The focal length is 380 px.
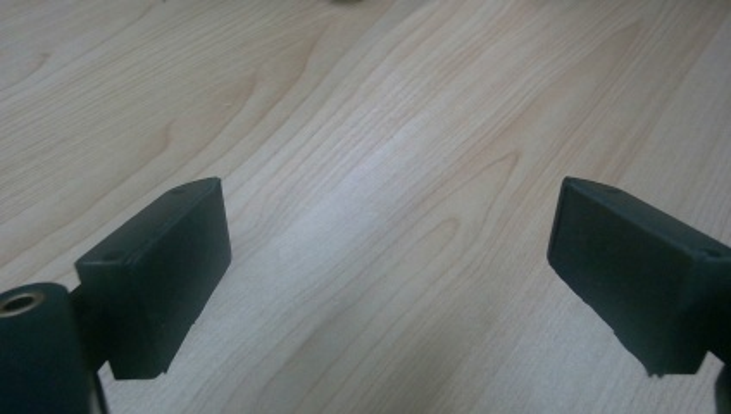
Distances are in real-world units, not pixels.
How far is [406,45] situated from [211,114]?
0.114 meters

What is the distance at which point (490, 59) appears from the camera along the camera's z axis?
0.690 ft

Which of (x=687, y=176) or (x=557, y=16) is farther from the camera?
(x=557, y=16)

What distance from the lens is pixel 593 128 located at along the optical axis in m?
0.184

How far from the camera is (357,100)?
191 mm

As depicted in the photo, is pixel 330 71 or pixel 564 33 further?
pixel 564 33

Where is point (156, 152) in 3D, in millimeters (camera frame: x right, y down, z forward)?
(-96, -25, 170)

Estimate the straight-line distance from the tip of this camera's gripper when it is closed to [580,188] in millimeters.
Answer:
50

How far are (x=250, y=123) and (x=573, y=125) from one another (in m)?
0.159

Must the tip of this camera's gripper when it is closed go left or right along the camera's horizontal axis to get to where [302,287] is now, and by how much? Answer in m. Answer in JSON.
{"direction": "left", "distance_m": 0.028}

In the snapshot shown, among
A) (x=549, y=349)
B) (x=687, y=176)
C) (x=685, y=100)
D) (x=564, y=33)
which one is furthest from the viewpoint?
(x=564, y=33)

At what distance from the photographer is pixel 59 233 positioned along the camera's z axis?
0.485 feet

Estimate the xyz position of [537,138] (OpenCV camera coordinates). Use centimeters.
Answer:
(8.2, -3.3, 17.9)

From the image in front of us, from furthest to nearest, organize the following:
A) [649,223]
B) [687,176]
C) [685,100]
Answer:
[685,100] > [687,176] > [649,223]

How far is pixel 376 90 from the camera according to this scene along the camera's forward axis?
195 millimetres

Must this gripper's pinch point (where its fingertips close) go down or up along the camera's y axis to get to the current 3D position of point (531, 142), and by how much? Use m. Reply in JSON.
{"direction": "up", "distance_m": 0.026}

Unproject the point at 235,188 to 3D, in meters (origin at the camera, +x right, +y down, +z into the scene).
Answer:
(-0.056, -0.008, 0.161)

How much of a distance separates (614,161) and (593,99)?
0.042 m

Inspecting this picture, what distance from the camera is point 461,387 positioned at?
12.1 centimetres

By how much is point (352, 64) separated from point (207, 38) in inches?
3.43

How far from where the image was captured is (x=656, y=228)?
6.8 cm

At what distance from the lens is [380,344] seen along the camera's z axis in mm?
128

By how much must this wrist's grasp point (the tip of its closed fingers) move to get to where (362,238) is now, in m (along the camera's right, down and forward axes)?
(-0.006, 0.017, 0.042)

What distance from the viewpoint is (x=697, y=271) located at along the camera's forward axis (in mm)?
60

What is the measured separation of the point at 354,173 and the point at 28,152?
5.88 inches

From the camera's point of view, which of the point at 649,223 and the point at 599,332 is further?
the point at 599,332

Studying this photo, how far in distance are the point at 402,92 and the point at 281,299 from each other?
0.121 metres
